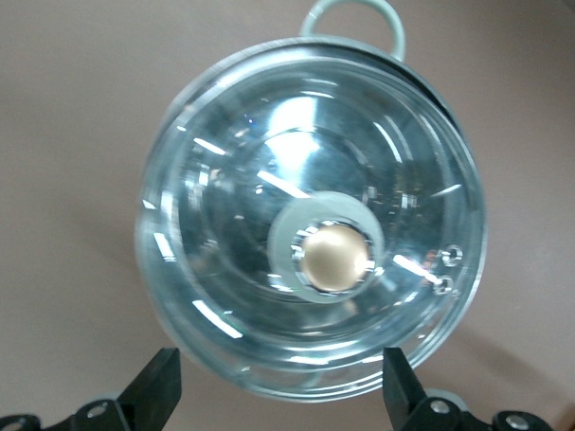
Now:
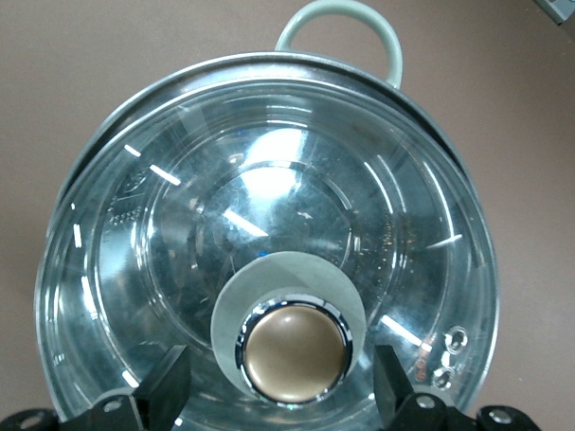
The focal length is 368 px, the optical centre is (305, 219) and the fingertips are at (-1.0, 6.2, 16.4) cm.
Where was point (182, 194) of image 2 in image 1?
[227, 162]
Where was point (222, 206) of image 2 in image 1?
[260, 168]
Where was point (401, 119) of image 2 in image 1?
[404, 86]
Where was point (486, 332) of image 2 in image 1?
[477, 250]
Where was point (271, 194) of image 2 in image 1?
[300, 155]
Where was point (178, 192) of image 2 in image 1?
[224, 160]
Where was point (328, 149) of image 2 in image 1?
[344, 113]
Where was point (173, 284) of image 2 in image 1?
[224, 233]
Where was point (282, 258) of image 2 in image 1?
[319, 195]
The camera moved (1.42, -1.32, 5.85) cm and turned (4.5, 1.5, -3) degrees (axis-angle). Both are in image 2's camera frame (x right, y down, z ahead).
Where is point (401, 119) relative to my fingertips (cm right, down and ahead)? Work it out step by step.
Same point in image 1: (404, 86)
Lens distortion: small
Corrected for the turn = (404, 86) rotated by (-4.5, -1.5, 3) degrees = (397, 123)
Shift in x = 397 − 401 = -4 px, too small to triangulate
Estimated depth ≈ 16.7 cm
Right of the camera = (x − centre x) × depth ÷ focal length = (401 − 305) × 16.7 ÷ 368 = 4.4 cm
Down from the camera = (y − centre y) × depth ÷ focal length = (119 − 219) × 16.7 ÷ 368 = -4.5 cm
Offset = (right, down, depth) − fingertips = (4.4, -4.5, 16.7) − (-1.0, 6.2, 16.4) = (5.4, -10.7, 0.3) cm
Between the fingers? no
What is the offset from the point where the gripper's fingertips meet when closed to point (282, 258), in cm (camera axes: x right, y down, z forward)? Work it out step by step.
Same point in image 1: (319, 195)
Lens distortion: small
Corrected for the turn = (319, 195) rotated by (-4.5, -1.5, 3) degrees = (310, 224)
Shift in y = 224 − 258 = -34 px
Pixels from centre = 224 − 219 = 5 px
Depth = (focal length × move down − pixels from centre × move ahead) ÷ shift = (368 × (-1.32) − 5 × 5.85) ÷ (-34) = (-485.76 − 29.25) ÷ (-34) = -515.01 ÷ (-34) = 15.1 cm
Right of the camera = (x − centre x) × depth ÷ focal length = (282 − 305) × 15.1 ÷ 368 = -0.9 cm
Down from the camera = (y − centre y) × depth ÷ focal length = (258 − 219) × 15.1 ÷ 368 = 1.6 cm
Offset = (right, down, depth) − fingertips = (-0.9, 1.6, 15.1) − (-1.0, 6.2, 16.4) = (0.1, -4.6, -1.3) cm
Between the fingers? no
